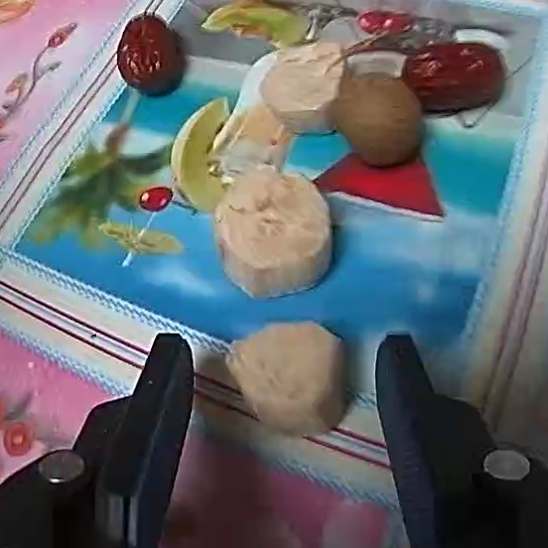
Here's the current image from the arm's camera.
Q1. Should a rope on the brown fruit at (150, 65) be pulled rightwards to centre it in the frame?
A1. yes

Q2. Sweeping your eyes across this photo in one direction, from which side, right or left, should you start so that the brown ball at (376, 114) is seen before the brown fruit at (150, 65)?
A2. right

